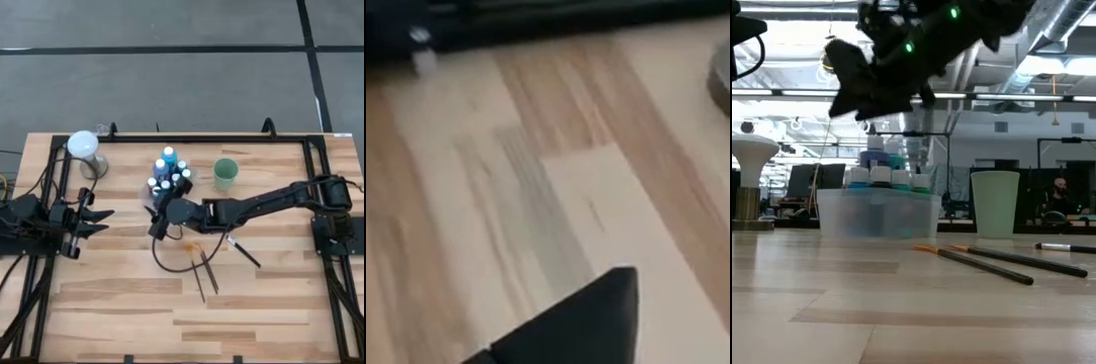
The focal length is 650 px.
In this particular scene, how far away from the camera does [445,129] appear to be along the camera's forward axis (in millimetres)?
378

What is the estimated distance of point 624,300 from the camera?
0.311ft

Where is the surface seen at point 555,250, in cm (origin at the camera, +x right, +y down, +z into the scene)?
(0.5, 3.2, 31.8)

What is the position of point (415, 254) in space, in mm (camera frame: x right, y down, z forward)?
(-56, 32, 318)

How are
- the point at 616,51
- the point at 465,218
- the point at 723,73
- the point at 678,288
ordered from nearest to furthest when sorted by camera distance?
the point at 678,288, the point at 465,218, the point at 723,73, the point at 616,51

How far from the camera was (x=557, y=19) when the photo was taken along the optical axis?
0.43m

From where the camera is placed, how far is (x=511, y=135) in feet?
1.23

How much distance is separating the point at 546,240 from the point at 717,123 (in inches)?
5.23

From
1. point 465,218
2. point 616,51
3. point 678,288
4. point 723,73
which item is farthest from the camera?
point 616,51

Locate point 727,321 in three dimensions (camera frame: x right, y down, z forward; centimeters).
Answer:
(8.0, 6.3, 28.8)

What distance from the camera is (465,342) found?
0.28 metres

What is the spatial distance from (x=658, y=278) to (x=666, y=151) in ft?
0.29

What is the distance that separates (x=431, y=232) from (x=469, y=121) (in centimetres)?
7.9

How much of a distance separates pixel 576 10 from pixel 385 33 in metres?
0.12

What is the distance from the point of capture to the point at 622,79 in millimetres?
412

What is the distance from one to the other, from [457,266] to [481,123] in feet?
0.32

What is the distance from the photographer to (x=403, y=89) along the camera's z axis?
0.40m

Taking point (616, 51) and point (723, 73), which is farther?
point (616, 51)

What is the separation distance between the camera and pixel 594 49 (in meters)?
0.43

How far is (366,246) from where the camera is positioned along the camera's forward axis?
1.058 feet

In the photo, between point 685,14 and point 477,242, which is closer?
point 477,242

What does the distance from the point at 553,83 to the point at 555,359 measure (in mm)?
341

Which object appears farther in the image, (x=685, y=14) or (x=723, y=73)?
(x=685, y=14)
